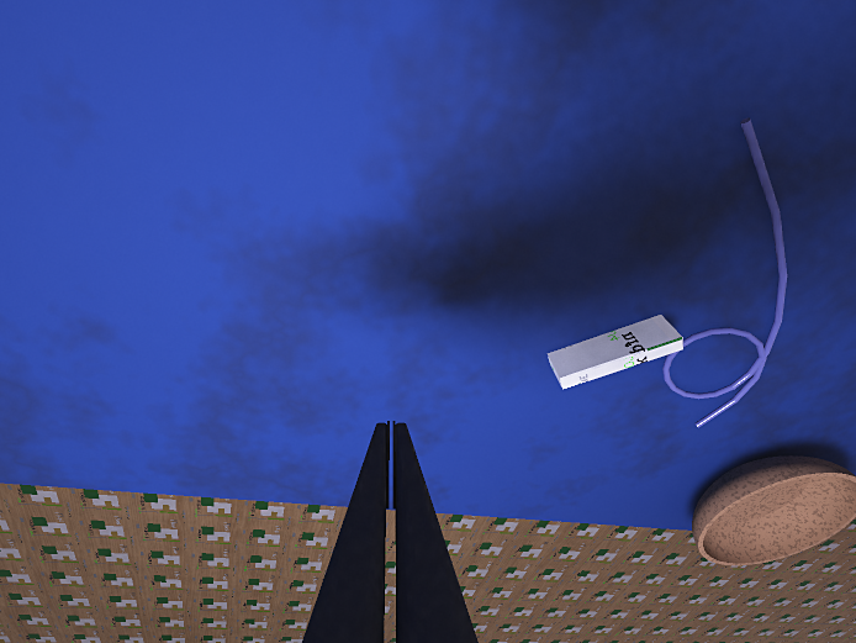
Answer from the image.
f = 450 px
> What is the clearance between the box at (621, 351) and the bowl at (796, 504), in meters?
0.130
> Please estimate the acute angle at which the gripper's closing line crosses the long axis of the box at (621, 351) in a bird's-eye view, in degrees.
23
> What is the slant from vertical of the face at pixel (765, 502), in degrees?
90
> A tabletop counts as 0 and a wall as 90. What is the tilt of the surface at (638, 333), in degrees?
90
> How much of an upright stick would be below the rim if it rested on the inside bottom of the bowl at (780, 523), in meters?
0.022
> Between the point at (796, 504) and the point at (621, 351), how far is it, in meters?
0.234
